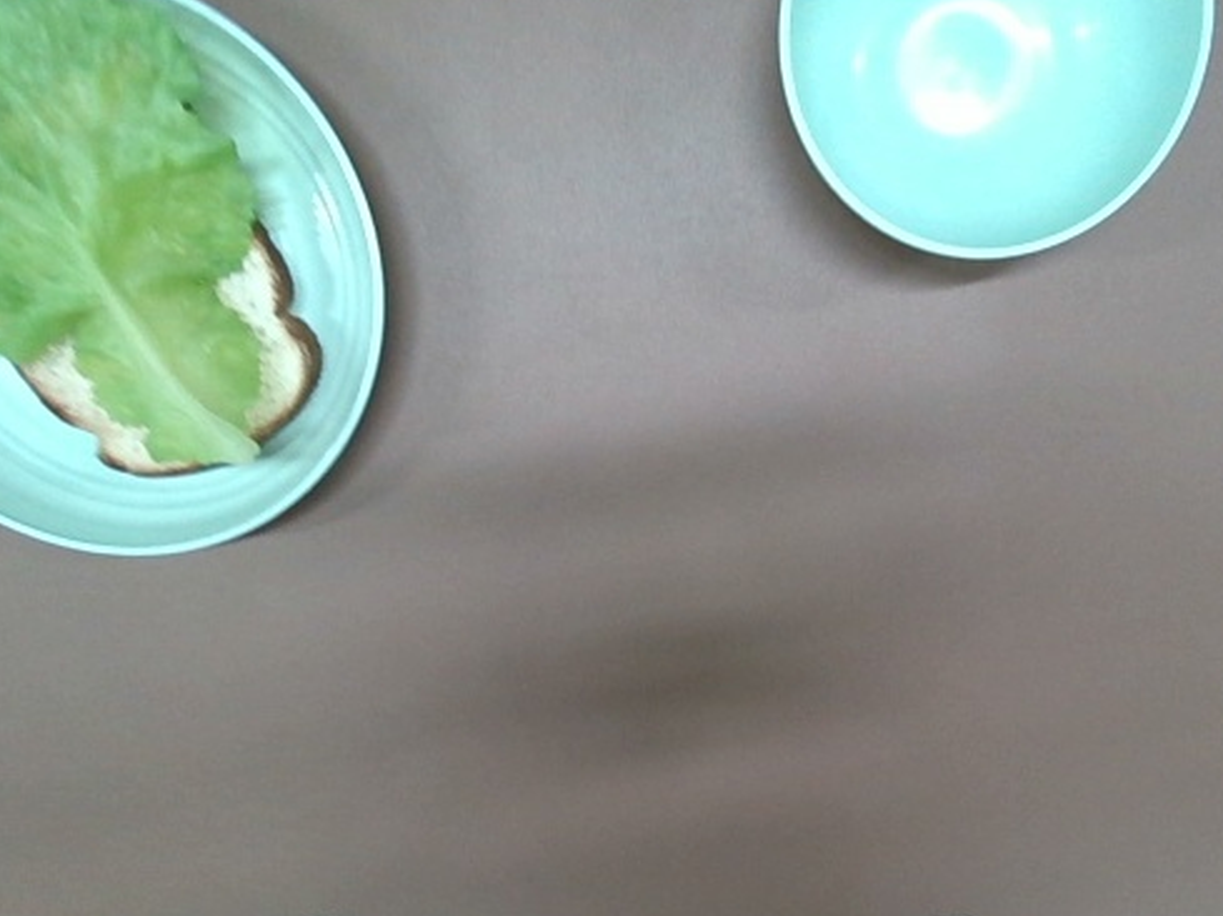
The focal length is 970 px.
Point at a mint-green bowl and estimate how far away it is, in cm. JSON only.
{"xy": [986, 106], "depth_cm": 34.2}
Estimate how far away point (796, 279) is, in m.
0.367
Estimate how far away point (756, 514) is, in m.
0.391
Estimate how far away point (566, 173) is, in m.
0.355
